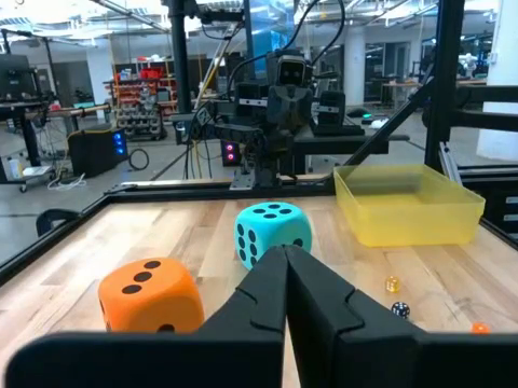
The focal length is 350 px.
> Scanning the image from left to right, is the orange-red die at (148,290) passed before the teal die at (273,224)?
Yes.
> Rotate this image 180 degrees: would the teal die at (273,224) then appear higher than the orange-red die at (148,290)?
No.
> Counting pixel columns from the left edge, does the orange-red die at (148,290) come before the middle column?
Yes.
> If y counts upward from the bottom of the image, does min(y of the teal die at (273,224), y of the orange-red die at (148,290)) equal the y of the teal die at (273,224)?
No.
